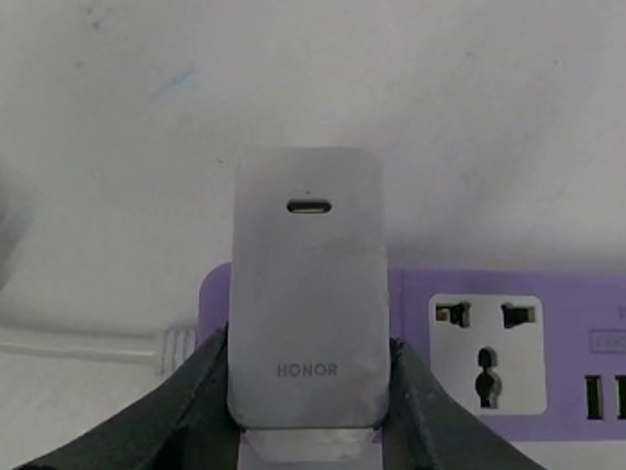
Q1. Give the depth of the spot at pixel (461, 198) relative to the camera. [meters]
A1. 0.232m

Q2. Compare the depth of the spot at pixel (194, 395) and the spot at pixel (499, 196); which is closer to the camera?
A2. The spot at pixel (194, 395)

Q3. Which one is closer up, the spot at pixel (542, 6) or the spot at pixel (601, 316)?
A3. The spot at pixel (601, 316)

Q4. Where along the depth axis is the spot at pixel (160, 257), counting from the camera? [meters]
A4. 0.216m

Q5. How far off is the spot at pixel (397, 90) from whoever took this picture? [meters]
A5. 0.237m

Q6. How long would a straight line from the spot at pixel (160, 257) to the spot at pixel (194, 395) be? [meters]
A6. 0.114m

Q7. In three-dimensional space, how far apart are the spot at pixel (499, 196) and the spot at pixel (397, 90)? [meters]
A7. 0.049m

